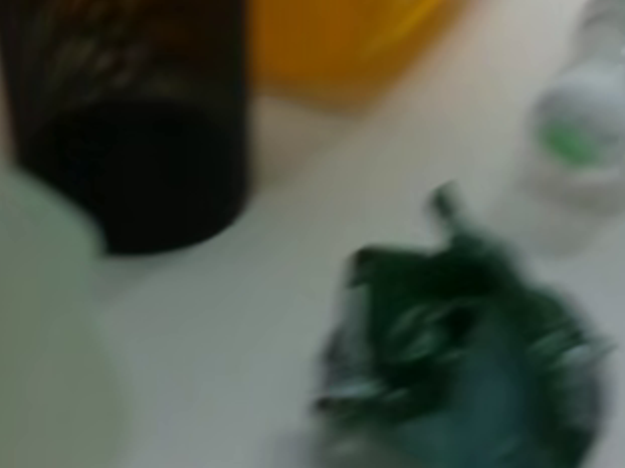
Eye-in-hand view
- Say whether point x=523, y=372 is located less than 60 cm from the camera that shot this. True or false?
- True.
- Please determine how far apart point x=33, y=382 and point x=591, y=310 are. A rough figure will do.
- 17 cm
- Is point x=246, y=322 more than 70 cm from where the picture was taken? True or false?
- False.
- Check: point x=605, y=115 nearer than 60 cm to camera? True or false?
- True.
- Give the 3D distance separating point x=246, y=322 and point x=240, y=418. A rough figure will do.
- Estimated: 4 cm.
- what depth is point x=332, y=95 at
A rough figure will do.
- Around 45 cm.
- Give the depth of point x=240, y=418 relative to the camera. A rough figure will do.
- Looks like 32 cm.
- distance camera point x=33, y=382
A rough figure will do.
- I'd estimate 28 cm.
